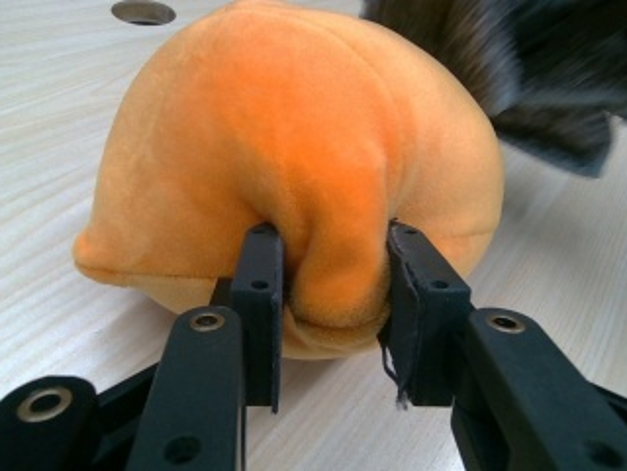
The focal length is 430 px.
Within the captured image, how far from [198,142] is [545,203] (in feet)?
0.817

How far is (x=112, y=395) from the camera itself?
0.065 m

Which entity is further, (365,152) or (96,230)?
(96,230)

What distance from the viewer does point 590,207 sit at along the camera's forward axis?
0.926 feet

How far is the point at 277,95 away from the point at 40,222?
0.478ft

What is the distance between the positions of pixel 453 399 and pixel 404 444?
0.291ft

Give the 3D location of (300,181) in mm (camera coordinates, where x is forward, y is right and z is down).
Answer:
(89, -3, -11)

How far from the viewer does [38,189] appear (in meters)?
0.192

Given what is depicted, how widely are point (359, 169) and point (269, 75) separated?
28 mm

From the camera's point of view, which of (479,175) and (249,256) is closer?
(249,256)

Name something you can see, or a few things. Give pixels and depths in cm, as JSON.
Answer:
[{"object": "orange plush toy", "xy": [310, 177], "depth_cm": 8.9}]

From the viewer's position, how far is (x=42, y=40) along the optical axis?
279 millimetres

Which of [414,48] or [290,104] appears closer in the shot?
[290,104]

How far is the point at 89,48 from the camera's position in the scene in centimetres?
28.4

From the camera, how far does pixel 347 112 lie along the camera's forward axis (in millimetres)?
90

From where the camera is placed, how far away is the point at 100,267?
116 mm

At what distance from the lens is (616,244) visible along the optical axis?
261 millimetres

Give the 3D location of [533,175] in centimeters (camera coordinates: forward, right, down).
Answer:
(29.3, 14.8, -4.0)
